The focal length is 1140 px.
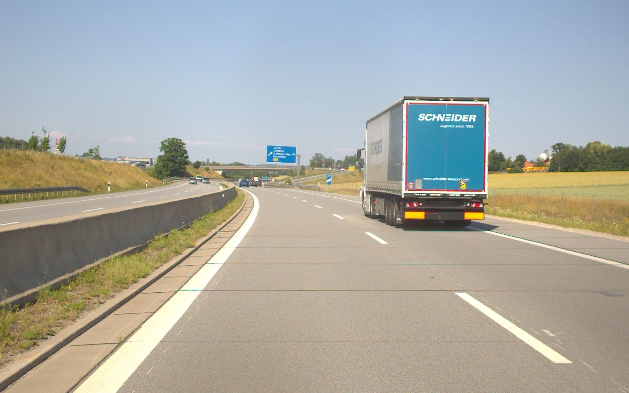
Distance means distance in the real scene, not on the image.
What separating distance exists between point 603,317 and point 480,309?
4.76 feet

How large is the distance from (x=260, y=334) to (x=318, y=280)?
6.05m

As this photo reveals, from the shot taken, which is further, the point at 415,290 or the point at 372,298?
the point at 415,290

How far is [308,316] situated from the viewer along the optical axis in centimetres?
1267

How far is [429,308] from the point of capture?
44.7 feet

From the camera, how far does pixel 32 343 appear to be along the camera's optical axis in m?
10.0

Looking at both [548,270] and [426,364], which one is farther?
[548,270]

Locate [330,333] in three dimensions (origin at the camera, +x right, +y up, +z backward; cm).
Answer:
(16, -135, -1125)

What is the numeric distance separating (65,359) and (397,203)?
29.3m

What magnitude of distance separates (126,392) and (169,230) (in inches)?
734

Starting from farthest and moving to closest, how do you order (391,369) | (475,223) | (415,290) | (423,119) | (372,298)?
(475,223) > (423,119) > (415,290) > (372,298) > (391,369)

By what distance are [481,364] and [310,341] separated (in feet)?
6.35

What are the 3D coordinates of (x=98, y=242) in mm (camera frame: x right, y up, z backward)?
(-3390, -715, -17916)

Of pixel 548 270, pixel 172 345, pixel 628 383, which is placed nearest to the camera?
pixel 628 383

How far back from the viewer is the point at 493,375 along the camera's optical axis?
898 cm

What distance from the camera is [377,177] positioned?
46331mm

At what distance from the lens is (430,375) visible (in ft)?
29.0

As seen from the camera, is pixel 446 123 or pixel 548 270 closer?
pixel 548 270

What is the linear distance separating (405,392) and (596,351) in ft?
9.14

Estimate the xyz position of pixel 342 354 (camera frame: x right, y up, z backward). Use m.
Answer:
(0.25, -1.37, -9.94)

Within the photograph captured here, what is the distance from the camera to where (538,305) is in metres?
13.9

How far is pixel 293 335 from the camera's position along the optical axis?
436 inches

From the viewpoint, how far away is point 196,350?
1004 centimetres
